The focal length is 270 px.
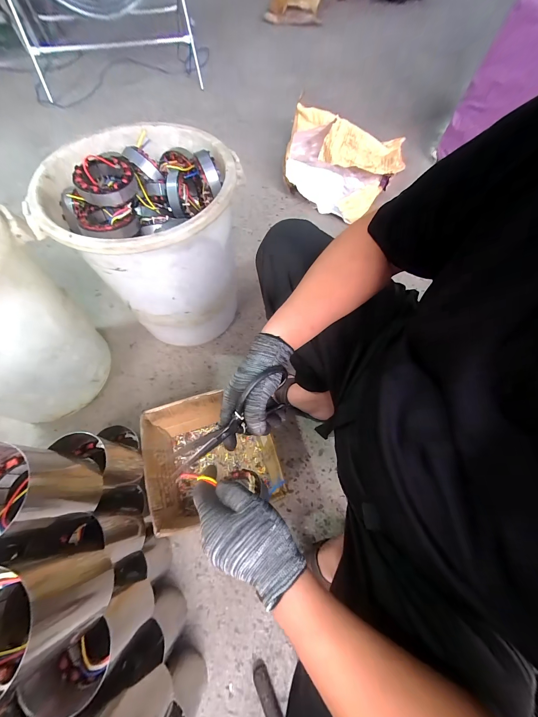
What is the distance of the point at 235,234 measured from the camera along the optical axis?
116.3cm

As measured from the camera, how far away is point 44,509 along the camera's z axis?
1.223 feet

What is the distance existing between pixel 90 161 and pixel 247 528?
0.747 m

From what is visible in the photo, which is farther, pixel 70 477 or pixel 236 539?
pixel 70 477

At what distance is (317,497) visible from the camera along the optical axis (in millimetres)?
739

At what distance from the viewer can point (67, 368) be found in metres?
0.681

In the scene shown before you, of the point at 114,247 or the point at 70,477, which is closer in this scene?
the point at 70,477

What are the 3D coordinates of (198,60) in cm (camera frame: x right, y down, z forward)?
(-46.0, -194.1, 177.5)

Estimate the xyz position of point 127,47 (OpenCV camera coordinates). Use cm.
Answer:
(-85.7, -189.1, 165.6)

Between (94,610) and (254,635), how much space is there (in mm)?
414

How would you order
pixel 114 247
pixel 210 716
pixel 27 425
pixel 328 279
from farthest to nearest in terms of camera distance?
pixel 27 425 > pixel 210 716 > pixel 114 247 > pixel 328 279

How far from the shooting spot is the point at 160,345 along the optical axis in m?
0.932

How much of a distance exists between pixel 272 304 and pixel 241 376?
19.8 cm

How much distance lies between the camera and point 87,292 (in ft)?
3.414

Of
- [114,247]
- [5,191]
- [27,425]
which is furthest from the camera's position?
[5,191]

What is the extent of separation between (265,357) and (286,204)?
1147 millimetres

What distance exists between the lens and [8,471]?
38.4 centimetres

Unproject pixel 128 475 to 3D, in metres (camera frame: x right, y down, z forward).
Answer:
(-0.309, 0.257, 0.597)

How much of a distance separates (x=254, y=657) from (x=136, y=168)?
1113mm

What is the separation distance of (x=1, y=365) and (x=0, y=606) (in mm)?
406

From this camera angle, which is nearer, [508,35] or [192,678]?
[192,678]

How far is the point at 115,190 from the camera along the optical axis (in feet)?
1.796

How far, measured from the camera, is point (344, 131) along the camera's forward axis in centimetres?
120.5
